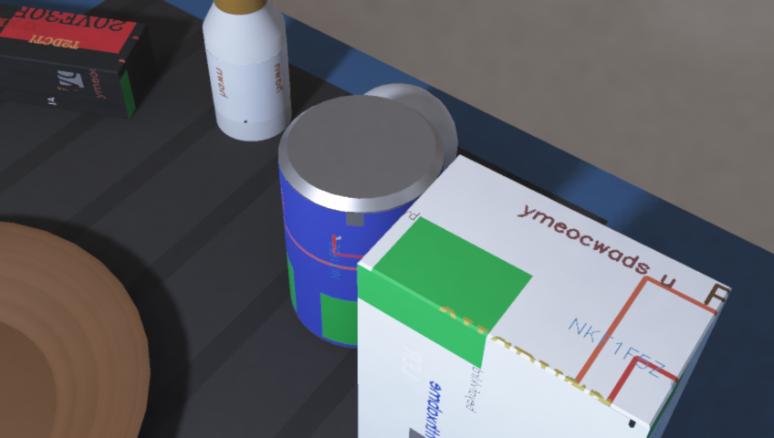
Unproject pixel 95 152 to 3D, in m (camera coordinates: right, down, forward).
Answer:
(-0.174, -0.040, 0.571)

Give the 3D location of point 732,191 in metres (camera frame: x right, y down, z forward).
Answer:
(0.636, -0.051, 1.757)

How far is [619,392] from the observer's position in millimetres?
279

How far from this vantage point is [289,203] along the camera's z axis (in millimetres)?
422

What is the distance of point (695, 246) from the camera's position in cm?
53.2

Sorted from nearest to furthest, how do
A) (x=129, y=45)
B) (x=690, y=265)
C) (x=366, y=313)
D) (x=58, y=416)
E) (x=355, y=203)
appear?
(x=366, y=313), (x=355, y=203), (x=58, y=416), (x=690, y=265), (x=129, y=45)

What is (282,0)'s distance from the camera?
2.118 meters

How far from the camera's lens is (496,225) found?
32.1cm

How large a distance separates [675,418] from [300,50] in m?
0.339

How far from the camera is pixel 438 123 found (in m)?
0.509

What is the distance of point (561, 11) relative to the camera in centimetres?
211.2

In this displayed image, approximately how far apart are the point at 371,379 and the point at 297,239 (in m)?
0.101

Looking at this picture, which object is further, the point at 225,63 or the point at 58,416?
the point at 225,63

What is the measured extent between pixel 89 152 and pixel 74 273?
0.362 ft

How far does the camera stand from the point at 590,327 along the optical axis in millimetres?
294

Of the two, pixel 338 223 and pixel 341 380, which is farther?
pixel 341 380

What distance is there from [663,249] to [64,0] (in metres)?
0.440

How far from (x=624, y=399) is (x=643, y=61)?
71.93 inches

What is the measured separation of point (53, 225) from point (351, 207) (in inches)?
8.50

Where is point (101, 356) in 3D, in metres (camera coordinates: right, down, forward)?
(-0.137, 0.066, 0.459)

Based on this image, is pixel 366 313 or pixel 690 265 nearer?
pixel 366 313

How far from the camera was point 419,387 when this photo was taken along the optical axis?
0.338 metres

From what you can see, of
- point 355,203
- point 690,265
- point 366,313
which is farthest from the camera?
point 690,265
